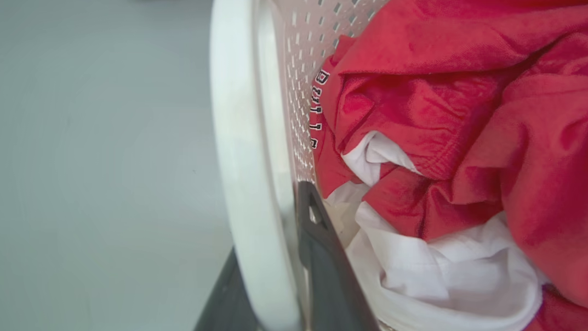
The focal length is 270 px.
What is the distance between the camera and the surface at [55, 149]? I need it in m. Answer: 0.244
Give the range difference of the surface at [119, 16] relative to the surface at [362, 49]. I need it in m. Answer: 0.087
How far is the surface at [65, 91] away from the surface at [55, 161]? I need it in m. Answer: 0.068
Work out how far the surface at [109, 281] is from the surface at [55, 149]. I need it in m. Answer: 0.137
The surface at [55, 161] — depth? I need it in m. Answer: 0.243
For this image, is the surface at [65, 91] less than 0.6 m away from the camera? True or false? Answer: true
